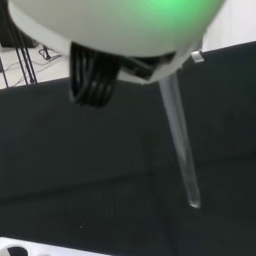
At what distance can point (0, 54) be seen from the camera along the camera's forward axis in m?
2.98

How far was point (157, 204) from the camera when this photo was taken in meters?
0.48

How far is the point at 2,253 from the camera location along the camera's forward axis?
345mm

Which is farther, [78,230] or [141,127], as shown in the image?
[141,127]

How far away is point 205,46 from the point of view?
1.47 m

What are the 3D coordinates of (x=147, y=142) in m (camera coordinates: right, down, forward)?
(0.029, 0.021, 0.591)

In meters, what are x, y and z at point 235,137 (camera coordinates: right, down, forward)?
(0.154, 0.014, 0.573)

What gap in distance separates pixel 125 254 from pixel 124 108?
309 millimetres

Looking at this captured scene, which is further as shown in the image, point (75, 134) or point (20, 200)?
point (75, 134)

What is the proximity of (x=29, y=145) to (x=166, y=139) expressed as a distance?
0.714 feet

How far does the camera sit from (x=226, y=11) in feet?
4.28

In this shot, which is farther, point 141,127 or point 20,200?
point 141,127

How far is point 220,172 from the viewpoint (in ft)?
1.69

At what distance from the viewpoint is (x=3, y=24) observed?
2.84 m

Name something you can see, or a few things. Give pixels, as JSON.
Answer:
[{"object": "rod", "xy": [179, 140]}]

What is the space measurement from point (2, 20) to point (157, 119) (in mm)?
2487

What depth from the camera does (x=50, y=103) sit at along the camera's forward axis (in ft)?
2.40
